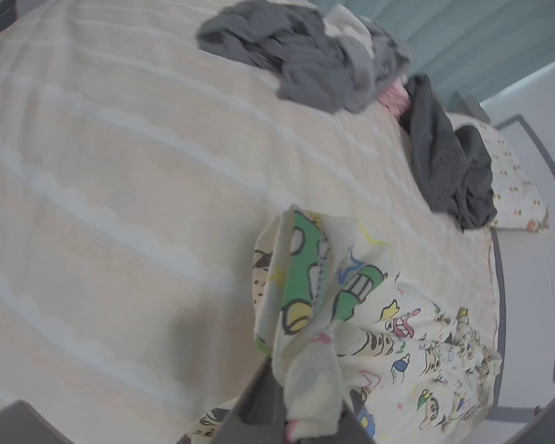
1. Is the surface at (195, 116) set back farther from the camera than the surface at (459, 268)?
no
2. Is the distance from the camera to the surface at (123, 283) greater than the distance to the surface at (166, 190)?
no
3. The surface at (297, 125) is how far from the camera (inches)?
8.2
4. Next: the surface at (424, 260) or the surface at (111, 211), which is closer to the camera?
surface at (111, 211)
